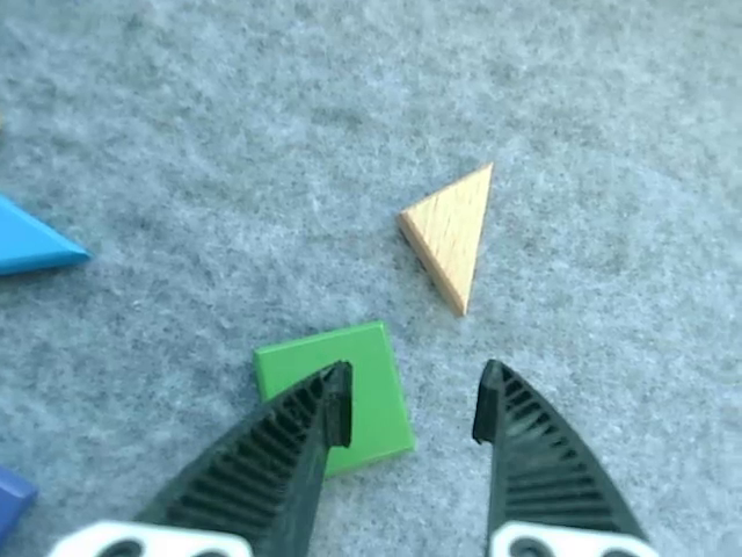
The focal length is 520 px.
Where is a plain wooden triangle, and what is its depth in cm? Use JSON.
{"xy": [450, 231], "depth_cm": 15.0}
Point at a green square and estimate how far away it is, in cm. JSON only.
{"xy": [376, 400], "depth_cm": 13.7}
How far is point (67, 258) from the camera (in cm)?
12.9
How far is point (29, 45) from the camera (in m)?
0.145
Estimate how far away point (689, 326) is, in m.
0.170
